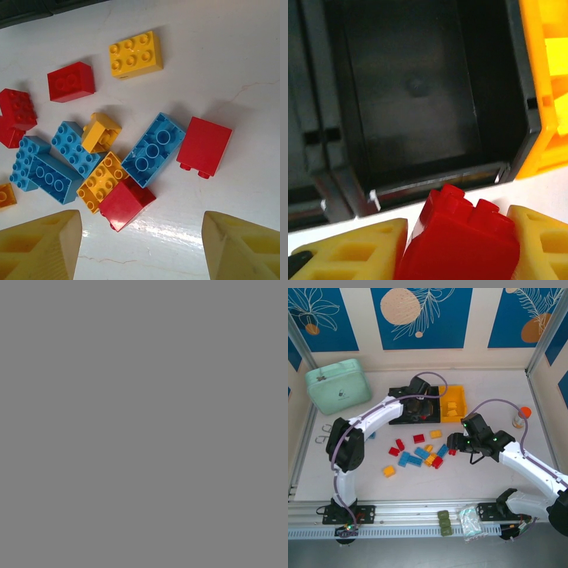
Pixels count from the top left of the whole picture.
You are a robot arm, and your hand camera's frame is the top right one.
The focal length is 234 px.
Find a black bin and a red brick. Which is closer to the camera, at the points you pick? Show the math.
Black bin: pixel (412, 91), depth ≈ 19.8 cm
Red brick: pixel (462, 230), depth ≈ 6.4 cm
Depths: 6.4 < 19.8
Closer: red brick
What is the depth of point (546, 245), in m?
0.066
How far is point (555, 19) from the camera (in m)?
0.233
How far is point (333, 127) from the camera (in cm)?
11.2
